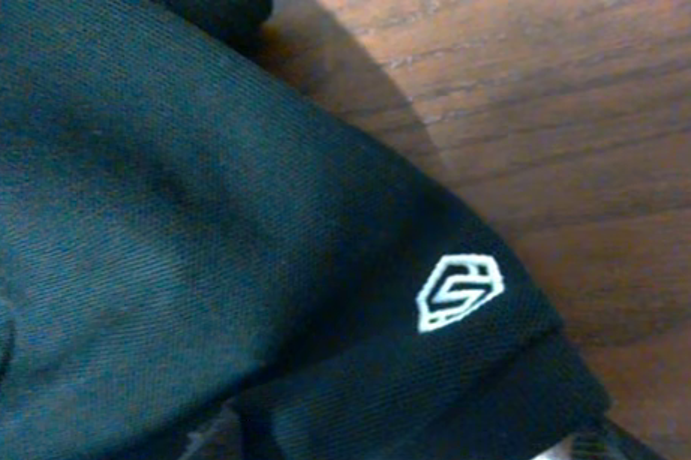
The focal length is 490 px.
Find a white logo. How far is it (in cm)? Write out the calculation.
Position in the image: (463, 283)
Edges: (417, 300), (498, 271)
Apparent size = sqrt((498 - 417)^2 + (300 - 271)^2) = 86 px
Physical size: about 1.7 cm
Distance from the camera = focal length * physical size / apparent size = 490 * 1.7 / 86 = 9.7 cm
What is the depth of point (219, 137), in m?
0.10
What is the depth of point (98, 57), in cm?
9.6
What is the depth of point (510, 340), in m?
0.09
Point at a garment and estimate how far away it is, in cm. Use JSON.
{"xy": [204, 261], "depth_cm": 9.6}
